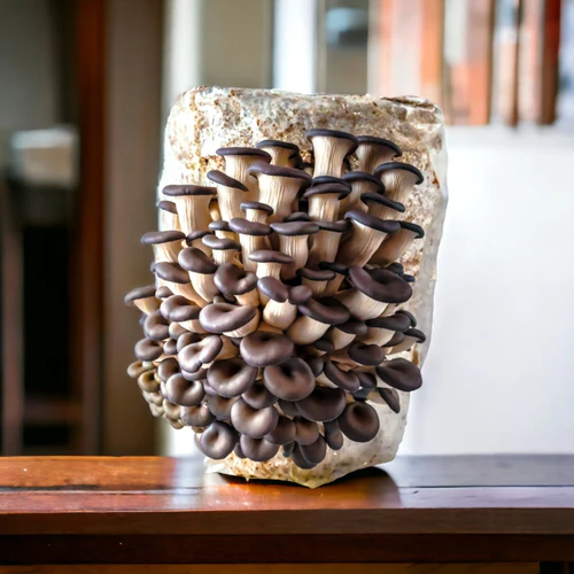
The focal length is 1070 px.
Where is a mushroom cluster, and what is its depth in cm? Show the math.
Location: (281, 299)
Edges: (222, 457), (346, 133)
Apparent size = √((346 − 222)² + (457 − 133)²) = 347 px
Actual size ≈ 24.6 cm
Distance = focal length × actual size ÷ apparent size = 1070 × 24.6 ÷ 347 = 75.9 cm
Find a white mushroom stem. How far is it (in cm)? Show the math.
Location: (361, 304)
Edges: (335, 295), (382, 312)
Apparent size = √((382 − 335)² + (312 − 295)²) = 50 px
Actual size ≈ 3.5 cm
Distance = focal length × actual size ÷ apparent size = 1070 × 3.5 ÷ 50 = 74.9 cm
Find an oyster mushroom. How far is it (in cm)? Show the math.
Location: (373, 292)
Edges: (338, 299), (409, 285)
Apparent size = √((409 − 338)² + (299 − 285)²) = 72 px
Actual size ≈ 5.0 cm
Distance = focal length × actual size ÷ apparent size = 1070 × 5.0 ÷ 72 = 74.3 cm
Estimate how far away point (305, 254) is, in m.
0.743
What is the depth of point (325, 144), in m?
0.760
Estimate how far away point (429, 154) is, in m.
0.844
